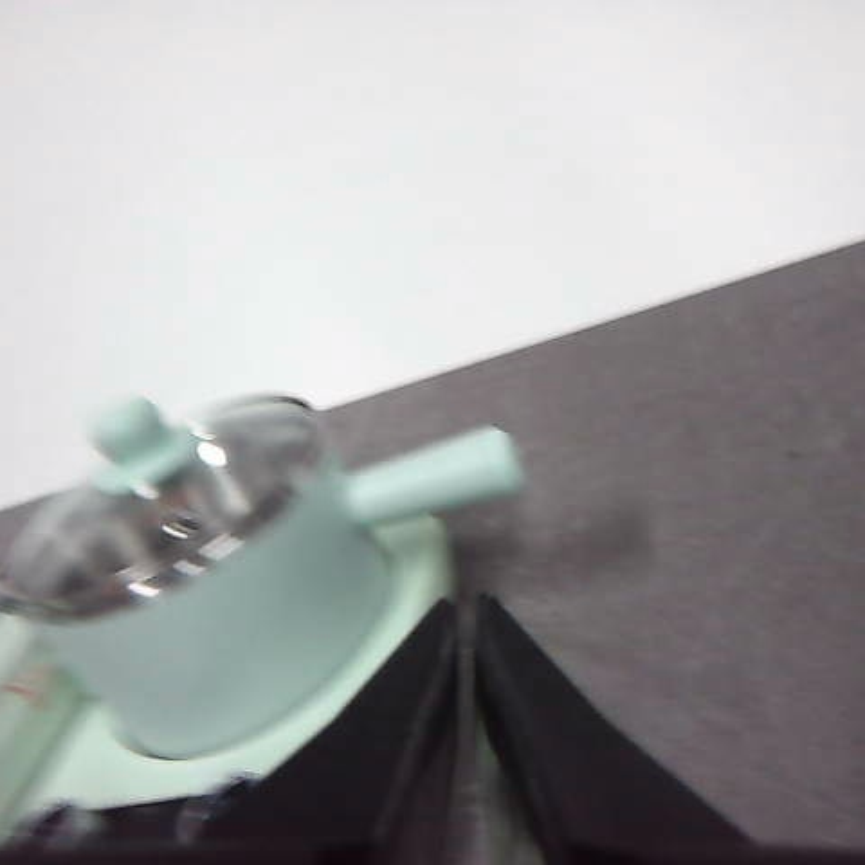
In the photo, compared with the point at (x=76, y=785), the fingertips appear higher.
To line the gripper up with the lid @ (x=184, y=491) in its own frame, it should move 125 mm to the left and 86 mm down.
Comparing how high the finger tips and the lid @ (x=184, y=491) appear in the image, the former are lower.
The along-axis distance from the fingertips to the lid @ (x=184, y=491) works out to 227 mm.
